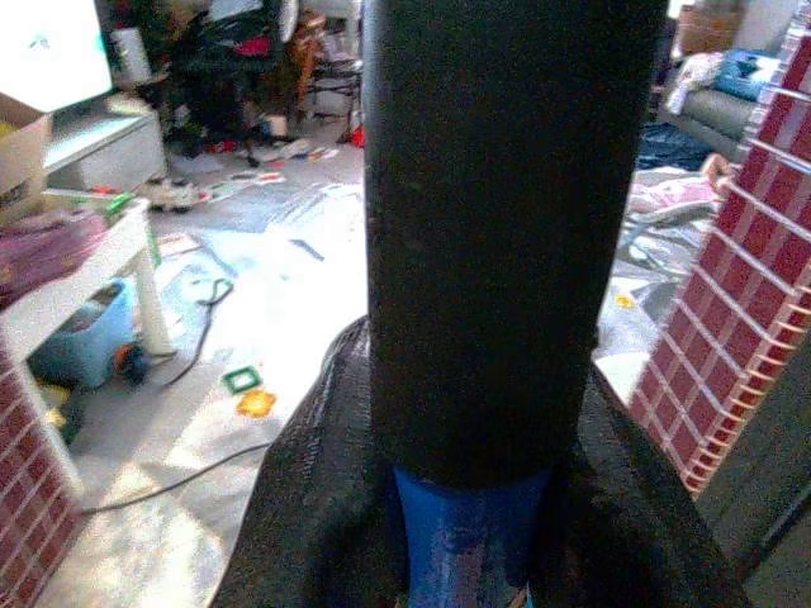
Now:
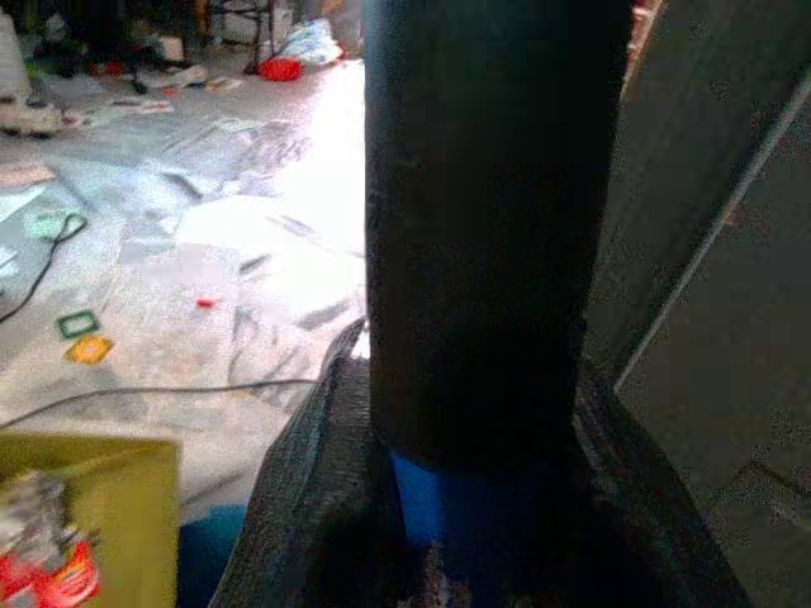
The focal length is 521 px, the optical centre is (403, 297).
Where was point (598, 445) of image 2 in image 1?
on the gripper
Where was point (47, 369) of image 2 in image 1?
[224, 422]
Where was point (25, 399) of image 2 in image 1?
[212, 449]
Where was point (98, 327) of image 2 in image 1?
[259, 382]
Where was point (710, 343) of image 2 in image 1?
out of view
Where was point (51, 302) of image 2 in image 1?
[216, 360]
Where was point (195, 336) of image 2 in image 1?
hidden
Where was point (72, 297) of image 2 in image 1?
[232, 355]
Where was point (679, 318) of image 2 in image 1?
out of view
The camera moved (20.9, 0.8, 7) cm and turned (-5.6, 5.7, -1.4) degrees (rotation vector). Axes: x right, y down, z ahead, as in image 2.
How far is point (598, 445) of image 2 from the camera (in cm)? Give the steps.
In image 1: it moves with the camera, so can't triangulate
Depth ≈ 6.4 cm
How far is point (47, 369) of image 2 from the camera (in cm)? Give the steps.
In image 1: (224, 422)
Lens distortion: small
Without the rotation = (224, 422) rotated by (5.6, -5.7, 1.4) degrees = (165, 368)
Disparity in x = 165 - 47 = 118 px
Pixels from centre = 165 - 403 = -238 px
Depth = (focal length × move right - pixels from centre × move ahead) / disparity = (521 × 20.9 - (-238) × 7) / 118 = (10888.9 - (-1666)) / 118 = 12554.9 / 118 = 106.4 cm
